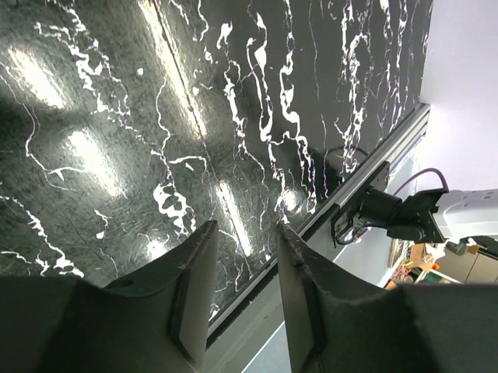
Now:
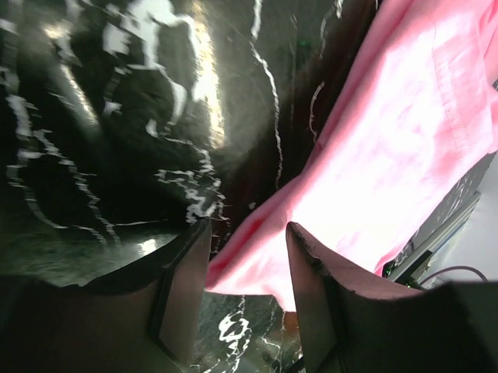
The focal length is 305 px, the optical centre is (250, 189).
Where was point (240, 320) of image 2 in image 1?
[175, 195]
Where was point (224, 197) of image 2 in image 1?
[108, 58]
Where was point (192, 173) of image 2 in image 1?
[67, 30]
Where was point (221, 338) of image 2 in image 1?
[161, 210]
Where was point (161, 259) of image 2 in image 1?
on the gripper
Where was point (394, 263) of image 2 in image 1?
[344, 168]
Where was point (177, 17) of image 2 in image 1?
out of view
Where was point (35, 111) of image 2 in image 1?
out of view
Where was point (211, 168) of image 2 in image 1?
[84, 27]
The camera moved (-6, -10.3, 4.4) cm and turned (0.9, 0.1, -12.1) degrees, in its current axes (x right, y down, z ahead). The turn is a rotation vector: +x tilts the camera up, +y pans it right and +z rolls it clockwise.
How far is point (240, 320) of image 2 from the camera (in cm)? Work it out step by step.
Match in image 1: (175, 195)
Lens distortion: small
Corrected for the turn = (175, 195) rotated by (-0.9, -0.1, 12.1) degrees = (174, 184)
Disparity in y = 184 - 320 = -136 px
Pixels from centre = 184 - 189 = -5 px
Depth = (focal length · move down - pixels from centre · move ahead) / disparity = (305 · (-10.3) - (-5) · 4.4) / (-136) = (-3141.5 - (-22)) / (-136) = -3119.5 / (-136) = 22.9 cm
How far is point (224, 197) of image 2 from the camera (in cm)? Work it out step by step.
Match in image 1: (108, 58)
Lens distortion: small
Corrected for the turn = (108, 58) rotated by (-0.9, -0.1, 12.1) degrees = (138, 37)
Disparity in y = 37 - 197 = -160 px
Pixels from centre = 37 - 189 = -152 px
Depth = (focal length · move down - pixels from centre · move ahead) / disparity = (305 · (-10.3) - (-152) · 4.4) / (-160) = (-3141.5 - (-668.8)) / (-160) = -2472.7 / (-160) = 15.5 cm
